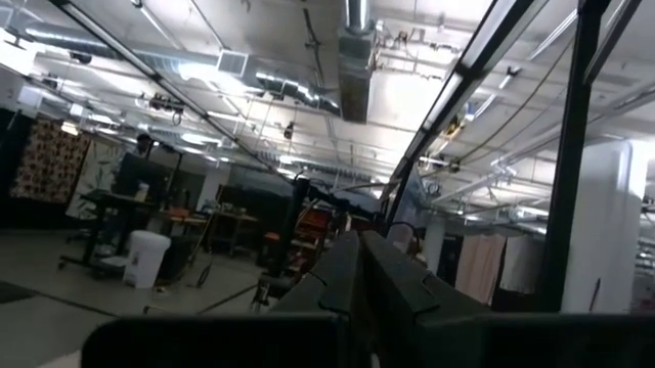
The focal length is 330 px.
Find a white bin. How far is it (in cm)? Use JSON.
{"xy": [148, 244], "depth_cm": 376.3}
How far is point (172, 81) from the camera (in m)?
4.244
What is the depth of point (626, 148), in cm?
369.4
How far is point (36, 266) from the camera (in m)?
3.491
